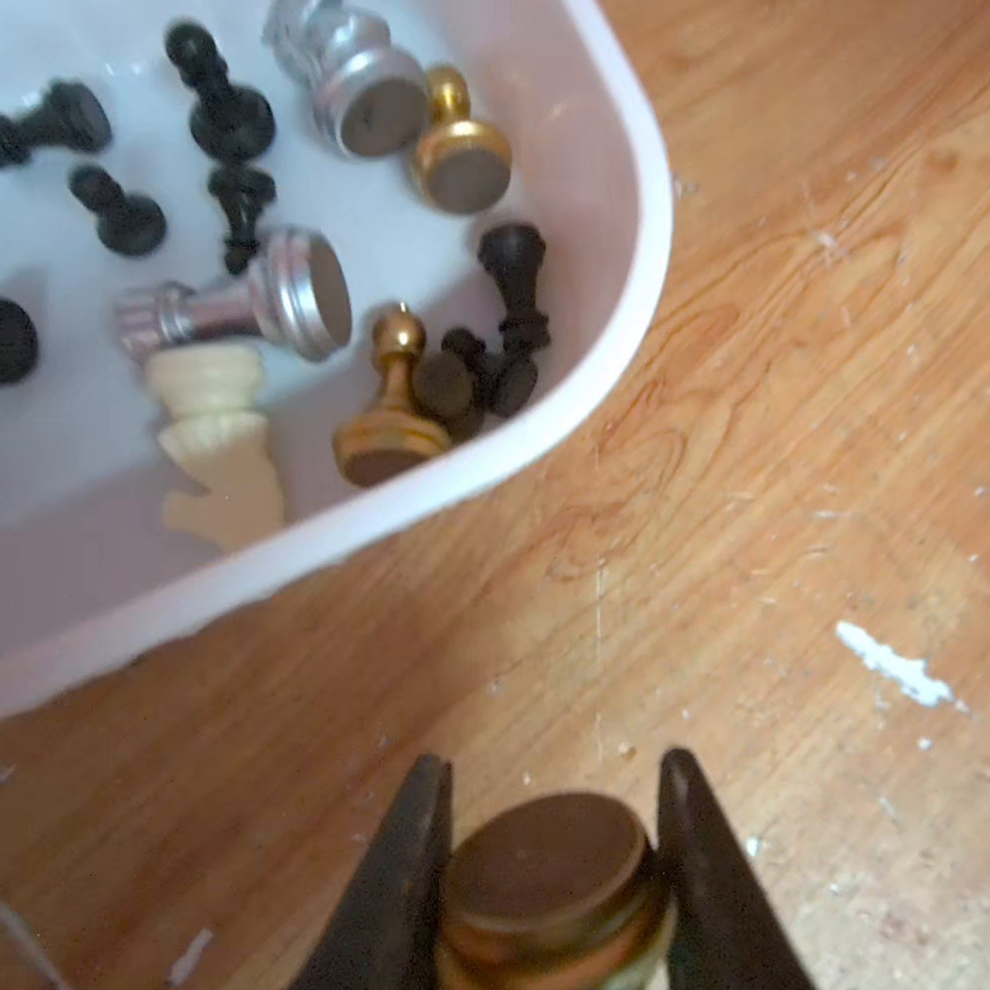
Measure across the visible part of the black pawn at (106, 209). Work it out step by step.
Physical span ≈ 2.5 cm
Edge pixels: (69, 186), (159, 242)
Apparent span = √((159 − 69)² + (242 − 186)²) = 106 px
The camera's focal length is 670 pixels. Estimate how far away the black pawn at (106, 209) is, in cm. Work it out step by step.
Depth = focal length × physical span ÷ apparent span = 670 × 2.5 ÷ 106 = 15.8 cm
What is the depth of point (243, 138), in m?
0.173
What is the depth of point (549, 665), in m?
0.149
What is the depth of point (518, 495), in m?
0.160
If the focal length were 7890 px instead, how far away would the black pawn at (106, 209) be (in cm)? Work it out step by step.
Depth = focal length × physical span ÷ apparent span = 7890 × 2.5 ÷ 106 = 186.1 cm
